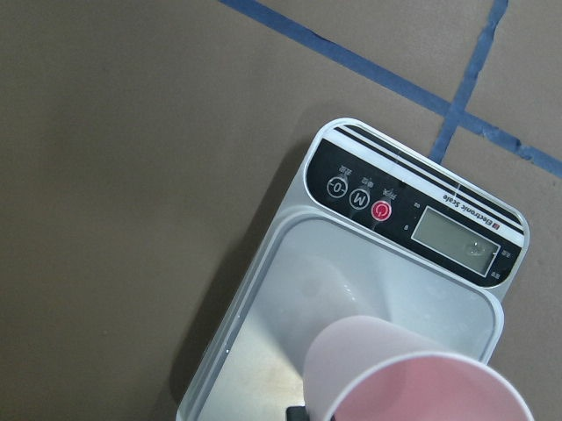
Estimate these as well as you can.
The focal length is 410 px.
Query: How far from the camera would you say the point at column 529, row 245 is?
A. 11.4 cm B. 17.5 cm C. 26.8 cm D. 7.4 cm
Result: C
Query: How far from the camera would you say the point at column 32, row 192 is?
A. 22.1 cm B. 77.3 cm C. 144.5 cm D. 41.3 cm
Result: A
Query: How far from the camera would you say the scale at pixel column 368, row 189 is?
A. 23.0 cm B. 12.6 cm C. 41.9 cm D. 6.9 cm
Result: A
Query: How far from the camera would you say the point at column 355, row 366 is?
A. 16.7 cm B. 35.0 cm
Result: A
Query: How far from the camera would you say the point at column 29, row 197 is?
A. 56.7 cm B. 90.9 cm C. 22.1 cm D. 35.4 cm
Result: C
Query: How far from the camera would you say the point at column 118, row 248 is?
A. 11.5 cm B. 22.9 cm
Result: B
